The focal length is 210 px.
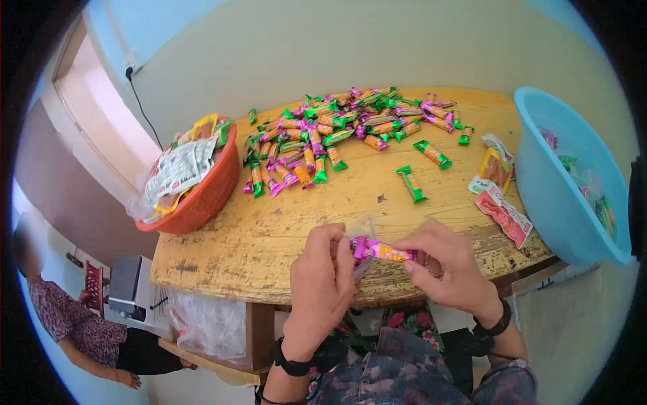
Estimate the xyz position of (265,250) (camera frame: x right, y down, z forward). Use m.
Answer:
(-0.123, 0.077, 0.375)

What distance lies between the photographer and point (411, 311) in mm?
485

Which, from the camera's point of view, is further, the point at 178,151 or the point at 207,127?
the point at 207,127

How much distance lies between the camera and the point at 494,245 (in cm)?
28.4

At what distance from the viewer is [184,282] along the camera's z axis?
37.2 centimetres

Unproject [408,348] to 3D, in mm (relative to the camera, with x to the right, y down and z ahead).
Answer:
(196, 348, 411)

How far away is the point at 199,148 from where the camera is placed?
0.383 metres

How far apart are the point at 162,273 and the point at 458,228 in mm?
701

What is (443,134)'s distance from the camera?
0.444 meters

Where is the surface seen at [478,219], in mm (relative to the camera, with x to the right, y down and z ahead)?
(278, 19, 316)

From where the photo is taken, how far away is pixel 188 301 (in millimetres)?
369

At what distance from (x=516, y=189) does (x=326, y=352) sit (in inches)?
23.63

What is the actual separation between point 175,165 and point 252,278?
0.300 m

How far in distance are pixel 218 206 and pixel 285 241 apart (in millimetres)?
190

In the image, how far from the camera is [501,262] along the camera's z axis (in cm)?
26.4

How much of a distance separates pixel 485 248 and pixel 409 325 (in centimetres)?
31.1

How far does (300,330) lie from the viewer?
0.218 m

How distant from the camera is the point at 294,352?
0.218 meters

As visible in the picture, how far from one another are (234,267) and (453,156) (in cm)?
52.5
